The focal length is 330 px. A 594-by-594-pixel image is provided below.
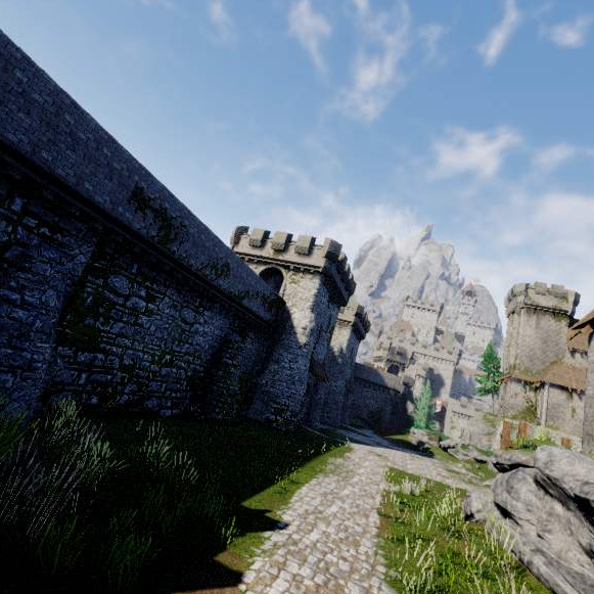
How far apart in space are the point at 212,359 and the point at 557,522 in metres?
18.3

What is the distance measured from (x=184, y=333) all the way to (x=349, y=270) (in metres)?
20.6

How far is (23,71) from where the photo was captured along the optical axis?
939cm

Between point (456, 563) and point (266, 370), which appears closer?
point (456, 563)

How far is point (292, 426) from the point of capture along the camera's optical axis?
88.6 ft

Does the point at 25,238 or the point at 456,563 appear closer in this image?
the point at 456,563

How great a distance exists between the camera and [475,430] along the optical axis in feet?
162

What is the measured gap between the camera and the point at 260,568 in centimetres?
688

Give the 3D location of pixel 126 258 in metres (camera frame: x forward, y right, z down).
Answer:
(14.18, -7.30, -1.67)

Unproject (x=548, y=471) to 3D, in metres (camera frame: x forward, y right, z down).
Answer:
(10.10, 7.81, 5.42)

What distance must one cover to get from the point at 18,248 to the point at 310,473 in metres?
14.3

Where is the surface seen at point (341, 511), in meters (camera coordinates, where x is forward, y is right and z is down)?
(11.45, 1.57, 7.40)

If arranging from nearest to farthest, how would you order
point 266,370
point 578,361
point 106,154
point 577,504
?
1. point 577,504
2. point 106,154
3. point 266,370
4. point 578,361

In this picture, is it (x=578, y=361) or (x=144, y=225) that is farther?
(x=578, y=361)

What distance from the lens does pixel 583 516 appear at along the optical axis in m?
8.71

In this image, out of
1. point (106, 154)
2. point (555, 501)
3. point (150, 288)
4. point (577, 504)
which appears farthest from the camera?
point (150, 288)

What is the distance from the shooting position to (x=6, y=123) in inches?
367

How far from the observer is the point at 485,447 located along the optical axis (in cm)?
4519

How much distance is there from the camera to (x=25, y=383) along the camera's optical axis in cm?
1014

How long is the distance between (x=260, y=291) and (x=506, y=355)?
150 feet

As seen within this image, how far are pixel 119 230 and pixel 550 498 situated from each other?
707 inches

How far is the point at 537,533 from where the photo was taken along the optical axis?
32.9ft

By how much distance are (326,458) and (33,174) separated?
1901 centimetres
